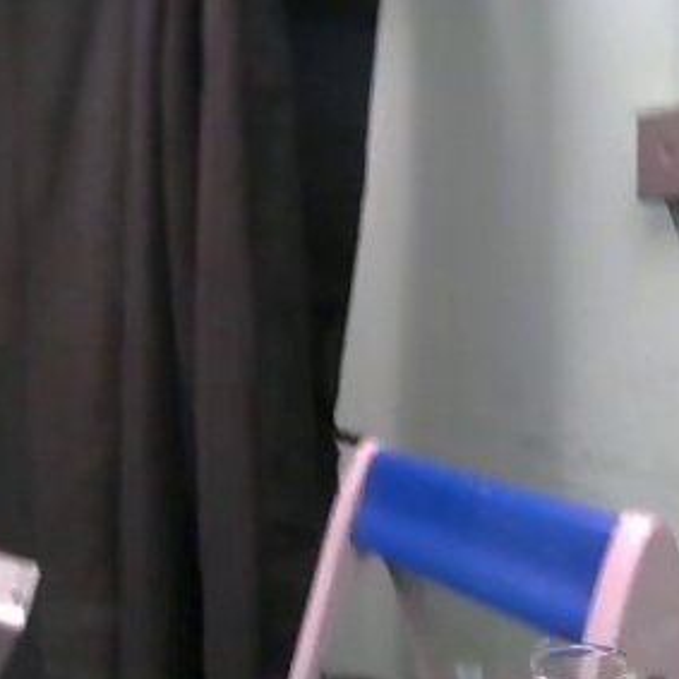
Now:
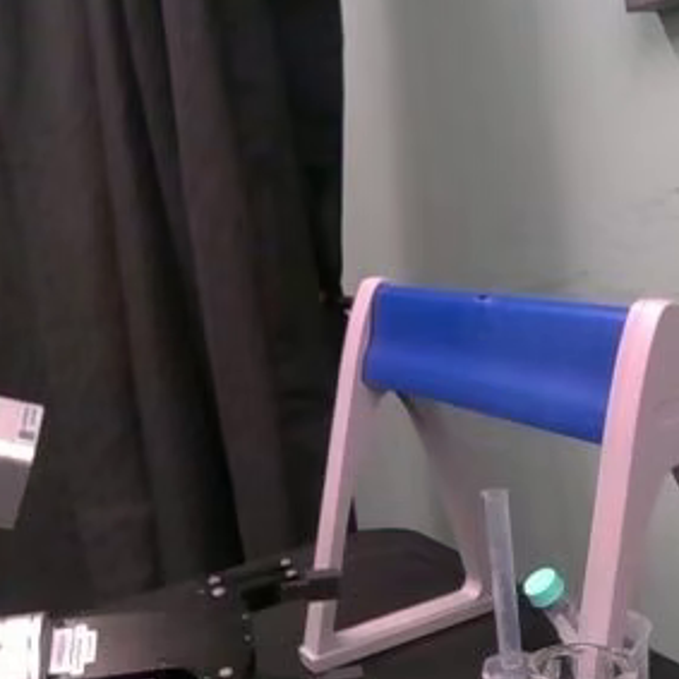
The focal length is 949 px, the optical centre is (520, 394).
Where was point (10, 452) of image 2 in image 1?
[1, 614]
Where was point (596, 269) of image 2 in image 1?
[587, 433]
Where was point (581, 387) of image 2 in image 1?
[565, 587]
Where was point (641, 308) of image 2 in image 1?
[629, 523]
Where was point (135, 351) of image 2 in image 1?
[124, 467]
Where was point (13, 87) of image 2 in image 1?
[44, 200]
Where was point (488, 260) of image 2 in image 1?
[482, 410]
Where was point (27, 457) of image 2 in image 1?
[18, 620]
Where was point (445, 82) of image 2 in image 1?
[458, 237]
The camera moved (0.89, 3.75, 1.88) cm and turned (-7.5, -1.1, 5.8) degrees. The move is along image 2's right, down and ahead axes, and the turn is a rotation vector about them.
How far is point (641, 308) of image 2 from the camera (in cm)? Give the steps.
Match in image 1: (629, 523)
Lens distortion: small
With the camera's turn undone = (629, 523) rotated by (7.5, 1.1, -5.8) degrees = (653, 386)
Disparity in y = 386 - 308 = 78 px
Pixels from centre = 386 - 394 = -8 px
Depth = (focal length × move down - pixels from centre × move ahead) / disparity = (949 × 3.75 - (-8) × 1.88) / 78 = (3558.75 - (-15.04)) / 78 = 3573.79 / 78 = 45.8 cm
